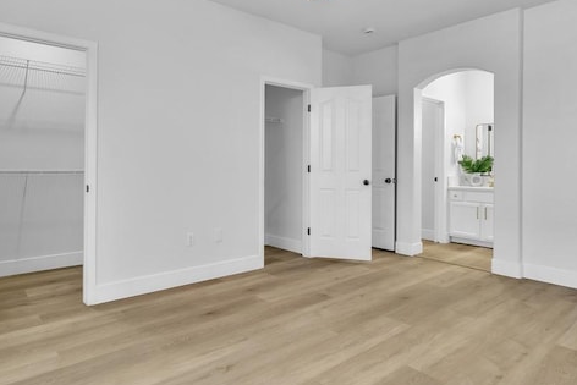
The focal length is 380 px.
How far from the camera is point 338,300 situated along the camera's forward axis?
131 inches

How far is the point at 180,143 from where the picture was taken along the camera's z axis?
3.49 meters

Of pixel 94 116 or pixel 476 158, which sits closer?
pixel 94 116

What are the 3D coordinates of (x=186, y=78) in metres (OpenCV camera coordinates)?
(-0.97, -1.08, 3.51)

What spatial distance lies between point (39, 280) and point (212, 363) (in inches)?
94.9

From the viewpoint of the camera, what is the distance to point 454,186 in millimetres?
6171

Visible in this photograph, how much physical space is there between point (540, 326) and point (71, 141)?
4628 mm

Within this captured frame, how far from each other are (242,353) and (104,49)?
2.55 metres

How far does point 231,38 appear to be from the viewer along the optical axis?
387cm

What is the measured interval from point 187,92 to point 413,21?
268 centimetres

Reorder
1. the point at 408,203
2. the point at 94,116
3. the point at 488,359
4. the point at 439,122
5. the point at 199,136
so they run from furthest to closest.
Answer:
the point at 439,122 > the point at 408,203 > the point at 199,136 > the point at 94,116 > the point at 488,359

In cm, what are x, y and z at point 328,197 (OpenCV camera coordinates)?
(47, 5, 480)

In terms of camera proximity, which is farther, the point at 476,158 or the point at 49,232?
the point at 476,158

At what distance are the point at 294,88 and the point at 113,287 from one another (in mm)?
3007

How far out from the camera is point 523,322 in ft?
9.91

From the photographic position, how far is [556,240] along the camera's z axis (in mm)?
4036

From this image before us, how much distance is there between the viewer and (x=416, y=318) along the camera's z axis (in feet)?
9.81

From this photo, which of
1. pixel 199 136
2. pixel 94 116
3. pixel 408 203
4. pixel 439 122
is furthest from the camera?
pixel 439 122

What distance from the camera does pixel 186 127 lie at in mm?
3532

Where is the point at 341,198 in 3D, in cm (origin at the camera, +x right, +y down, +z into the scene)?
(63, 7, 476)

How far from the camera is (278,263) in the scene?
4511 millimetres

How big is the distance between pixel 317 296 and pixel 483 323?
4.06 ft

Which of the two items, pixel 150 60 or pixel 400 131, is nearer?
pixel 150 60
